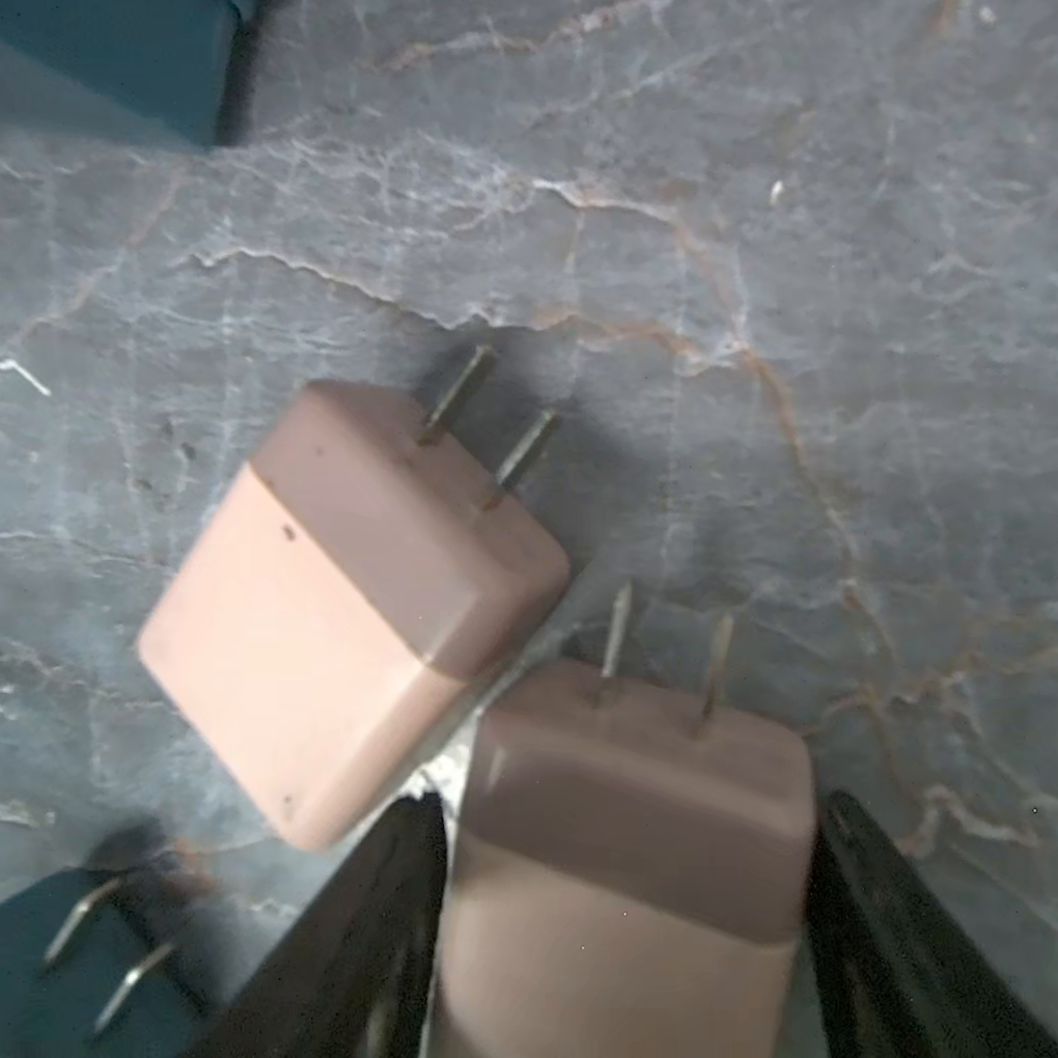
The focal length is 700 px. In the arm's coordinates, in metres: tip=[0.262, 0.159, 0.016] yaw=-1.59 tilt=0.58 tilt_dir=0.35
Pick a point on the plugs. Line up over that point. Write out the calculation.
Plugs: pixel (346, 612)
Going straight down, the gripper lands at: (627, 830)
Gap right in the picture ≈ -0.033 m
Gap up in the picture ≈ 0.028 m
Picture right, in the arm's axes = (cos(yaw), sin(yaw)) = (cos(-1.59), sin(-1.59)) = (-0.019, -1.000)
Picture up, in the arm's axes = (-sin(yaw), cos(yaw)) = (1.000, -0.019)
Move = gap right × picture right + gap up × picture up = -0.033 × (-0.019, -1.000) + 0.028 × (1.000, -0.019) = (0.029, 0.032) m
Goal = tip + move = (0.262, 0.159) + (0.029, 0.032) = (0.291, 0.191) m
Distance to move = √(0.029² + 0.032²) = 0.043 m
Lined up before moving (within 0.02 m)? 0.043 ≥ 0.02, so no
